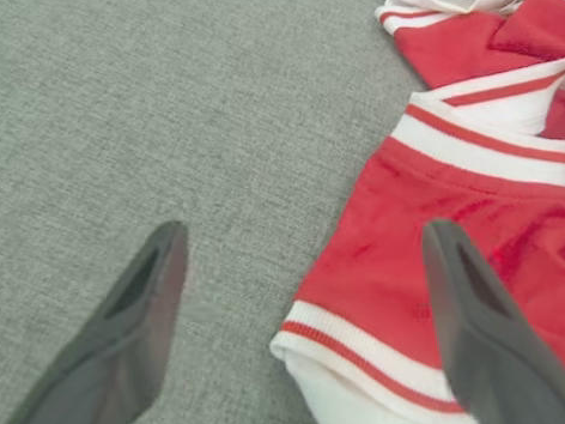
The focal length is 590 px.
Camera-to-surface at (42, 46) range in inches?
7.9 in
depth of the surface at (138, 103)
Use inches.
7.7 in
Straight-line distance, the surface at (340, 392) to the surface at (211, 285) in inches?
1.8 in
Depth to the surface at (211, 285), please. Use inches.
6.4 in
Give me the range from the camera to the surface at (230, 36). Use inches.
9.1 in
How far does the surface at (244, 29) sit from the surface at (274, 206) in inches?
3.6 in
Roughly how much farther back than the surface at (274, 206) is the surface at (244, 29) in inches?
2.1 in
